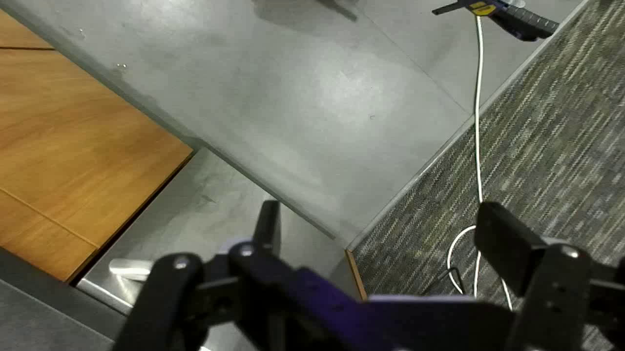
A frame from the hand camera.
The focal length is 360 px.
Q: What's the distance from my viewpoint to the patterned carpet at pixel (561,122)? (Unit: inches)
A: 52.0 in.
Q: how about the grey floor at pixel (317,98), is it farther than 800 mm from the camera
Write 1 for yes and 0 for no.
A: 1
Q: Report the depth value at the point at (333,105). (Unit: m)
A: 1.161 m.
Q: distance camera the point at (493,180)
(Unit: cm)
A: 136.2 cm.
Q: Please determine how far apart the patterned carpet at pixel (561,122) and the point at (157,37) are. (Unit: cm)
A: 141.4 cm.
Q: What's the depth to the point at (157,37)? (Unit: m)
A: 1.058 m.
